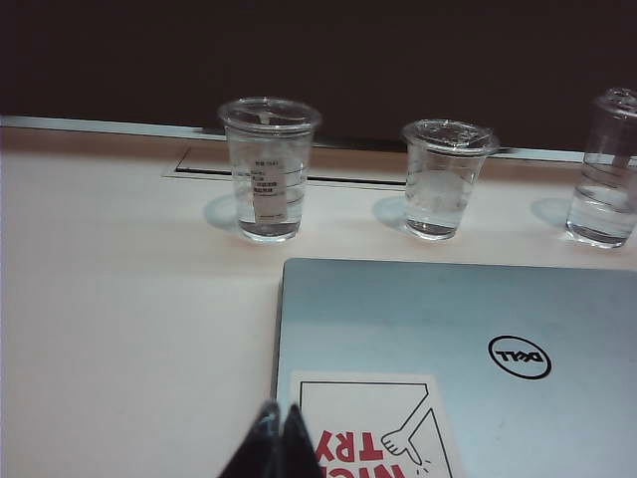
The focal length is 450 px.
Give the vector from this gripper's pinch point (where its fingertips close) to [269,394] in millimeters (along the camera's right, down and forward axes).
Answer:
(-28, 61, 195)

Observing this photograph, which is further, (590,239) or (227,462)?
(590,239)

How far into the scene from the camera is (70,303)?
353 mm

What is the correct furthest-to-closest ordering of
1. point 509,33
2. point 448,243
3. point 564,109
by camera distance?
point 564,109
point 509,33
point 448,243

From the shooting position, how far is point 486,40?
0.62m

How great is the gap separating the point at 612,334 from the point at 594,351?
1.18 inches

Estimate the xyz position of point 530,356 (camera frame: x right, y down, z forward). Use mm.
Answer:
(139, 79, 310)

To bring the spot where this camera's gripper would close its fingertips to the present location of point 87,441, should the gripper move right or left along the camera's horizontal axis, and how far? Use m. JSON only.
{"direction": "left", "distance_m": 0.124}

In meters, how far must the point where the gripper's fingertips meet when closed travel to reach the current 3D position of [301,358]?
0.20

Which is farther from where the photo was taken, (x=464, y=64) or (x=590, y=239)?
(x=464, y=64)

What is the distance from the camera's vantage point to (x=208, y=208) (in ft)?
1.67

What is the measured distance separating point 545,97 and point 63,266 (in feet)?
2.17

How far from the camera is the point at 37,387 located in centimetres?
28.1

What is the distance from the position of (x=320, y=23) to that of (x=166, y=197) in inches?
12.20

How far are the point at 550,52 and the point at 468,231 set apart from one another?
322 millimetres

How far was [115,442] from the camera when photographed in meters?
0.25

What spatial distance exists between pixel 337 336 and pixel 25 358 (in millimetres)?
209

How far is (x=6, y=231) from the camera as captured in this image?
43.6 cm

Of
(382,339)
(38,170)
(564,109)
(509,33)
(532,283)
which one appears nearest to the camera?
(382,339)

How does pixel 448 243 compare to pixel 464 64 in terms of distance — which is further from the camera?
pixel 464 64

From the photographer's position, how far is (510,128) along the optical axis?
2.289ft

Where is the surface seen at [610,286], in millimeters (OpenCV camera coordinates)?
(245, 40, 392)

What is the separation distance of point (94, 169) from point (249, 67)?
9.80 inches

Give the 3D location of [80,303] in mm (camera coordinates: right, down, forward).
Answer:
(-192, 49, 354)

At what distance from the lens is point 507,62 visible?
2.101 ft

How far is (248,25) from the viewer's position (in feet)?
1.99

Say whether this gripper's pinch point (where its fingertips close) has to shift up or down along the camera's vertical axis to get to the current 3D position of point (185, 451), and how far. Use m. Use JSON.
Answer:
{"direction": "down", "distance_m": 0.079}
